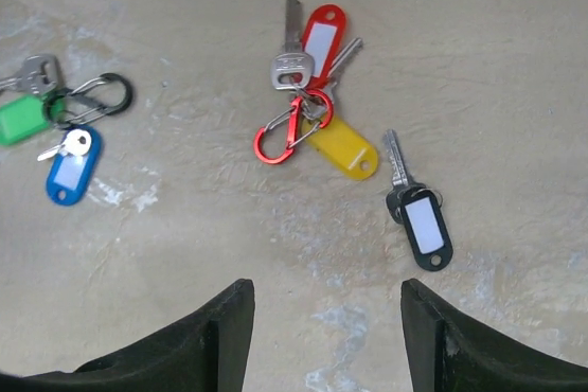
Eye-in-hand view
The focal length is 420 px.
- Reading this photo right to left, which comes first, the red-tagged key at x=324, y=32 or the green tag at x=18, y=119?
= the red-tagged key
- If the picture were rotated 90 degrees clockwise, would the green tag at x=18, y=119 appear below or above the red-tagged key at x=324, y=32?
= above
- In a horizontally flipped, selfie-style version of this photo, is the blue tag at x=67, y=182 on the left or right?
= right
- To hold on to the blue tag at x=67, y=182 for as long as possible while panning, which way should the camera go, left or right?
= left
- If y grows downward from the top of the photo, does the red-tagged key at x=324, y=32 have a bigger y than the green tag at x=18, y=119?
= no
